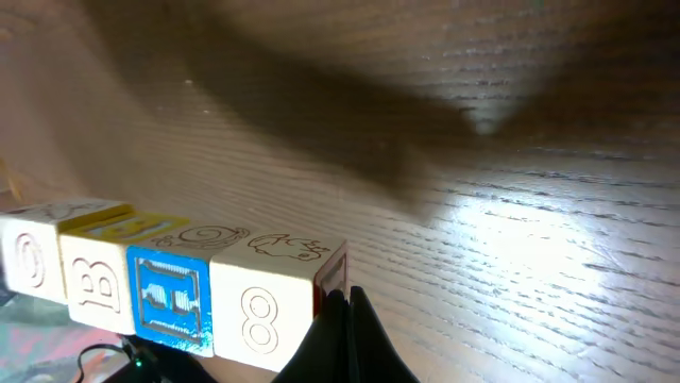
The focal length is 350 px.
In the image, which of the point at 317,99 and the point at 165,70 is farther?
the point at 165,70

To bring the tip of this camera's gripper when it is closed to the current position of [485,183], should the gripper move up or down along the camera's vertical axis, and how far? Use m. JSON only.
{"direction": "up", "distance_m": 0.037}

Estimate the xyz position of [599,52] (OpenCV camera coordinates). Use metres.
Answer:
(0.059, -0.031, 0.076)

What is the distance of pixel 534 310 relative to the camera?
4.42 inches

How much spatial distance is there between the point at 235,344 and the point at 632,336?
4.37 inches

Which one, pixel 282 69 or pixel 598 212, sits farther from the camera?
pixel 282 69

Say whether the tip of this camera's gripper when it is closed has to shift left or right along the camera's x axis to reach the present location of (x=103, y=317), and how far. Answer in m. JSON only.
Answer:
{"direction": "left", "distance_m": 0.074}

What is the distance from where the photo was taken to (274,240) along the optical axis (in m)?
0.103

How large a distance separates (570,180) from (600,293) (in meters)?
0.035

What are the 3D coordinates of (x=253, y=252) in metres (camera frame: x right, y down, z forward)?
(-0.023, 0.017, 0.096)

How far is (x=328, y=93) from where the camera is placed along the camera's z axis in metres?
0.127

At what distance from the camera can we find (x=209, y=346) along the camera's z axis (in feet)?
0.314

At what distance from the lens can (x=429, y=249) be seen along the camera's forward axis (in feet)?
0.420

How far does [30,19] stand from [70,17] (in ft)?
0.300

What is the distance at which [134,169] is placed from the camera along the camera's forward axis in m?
0.278

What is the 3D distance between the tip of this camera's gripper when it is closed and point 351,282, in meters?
0.070

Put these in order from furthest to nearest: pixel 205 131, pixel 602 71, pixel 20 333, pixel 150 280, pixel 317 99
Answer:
pixel 20 333
pixel 205 131
pixel 317 99
pixel 150 280
pixel 602 71

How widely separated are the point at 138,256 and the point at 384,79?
9.2 cm

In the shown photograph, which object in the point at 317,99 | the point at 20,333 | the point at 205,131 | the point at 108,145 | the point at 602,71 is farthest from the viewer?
the point at 20,333

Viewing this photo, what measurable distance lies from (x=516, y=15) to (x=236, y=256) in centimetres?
9.3

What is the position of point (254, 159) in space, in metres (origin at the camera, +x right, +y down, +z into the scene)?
(-0.041, -0.015, 0.171)

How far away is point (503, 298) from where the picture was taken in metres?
0.118

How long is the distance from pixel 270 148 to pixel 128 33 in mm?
121

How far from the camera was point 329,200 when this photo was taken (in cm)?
15.0

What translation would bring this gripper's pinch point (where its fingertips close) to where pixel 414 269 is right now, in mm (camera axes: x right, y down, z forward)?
(31, -3, 41)

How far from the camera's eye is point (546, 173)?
93 millimetres

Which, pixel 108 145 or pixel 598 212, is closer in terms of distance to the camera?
pixel 598 212
